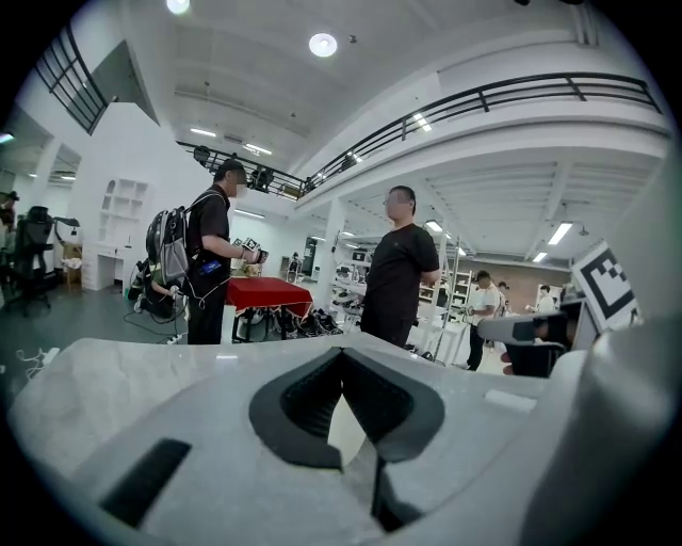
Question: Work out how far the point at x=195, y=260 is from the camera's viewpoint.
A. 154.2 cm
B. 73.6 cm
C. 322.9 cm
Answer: B

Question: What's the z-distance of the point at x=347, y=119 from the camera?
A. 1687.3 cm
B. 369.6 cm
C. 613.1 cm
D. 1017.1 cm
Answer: B

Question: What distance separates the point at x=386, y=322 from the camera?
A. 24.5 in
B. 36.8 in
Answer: B

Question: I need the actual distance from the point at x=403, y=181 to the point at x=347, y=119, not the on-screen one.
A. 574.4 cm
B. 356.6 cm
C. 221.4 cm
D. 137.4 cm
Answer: B

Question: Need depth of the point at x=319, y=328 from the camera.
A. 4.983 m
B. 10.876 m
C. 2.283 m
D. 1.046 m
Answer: C

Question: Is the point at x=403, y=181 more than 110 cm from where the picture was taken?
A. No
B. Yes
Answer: B

